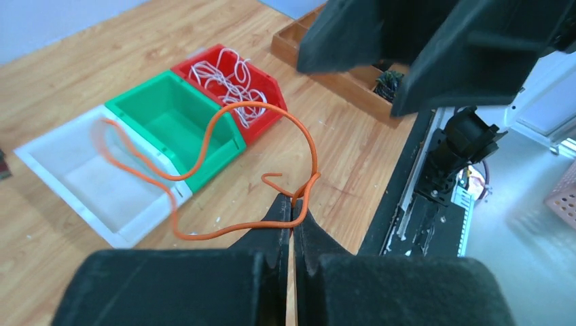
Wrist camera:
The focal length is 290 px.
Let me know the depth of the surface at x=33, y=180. The surface at x=33, y=180 lies at roughly 422 millimetres from the camera.
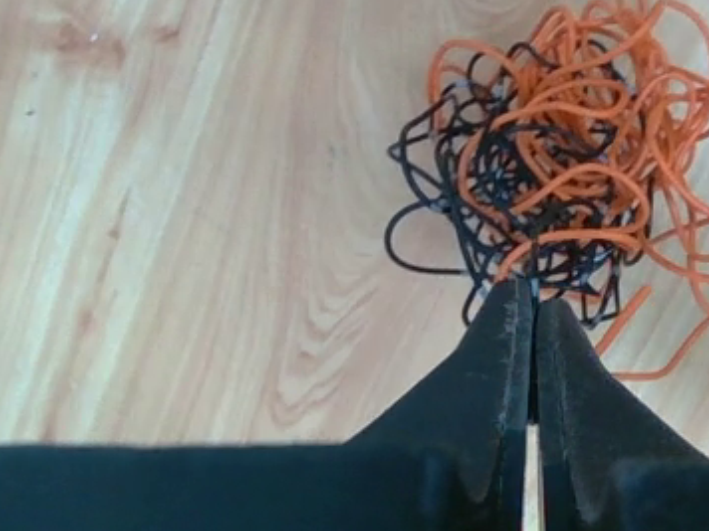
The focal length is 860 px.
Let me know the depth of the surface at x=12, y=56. The surface at x=12, y=56 lies at roughly 325 millimetres from the camera.
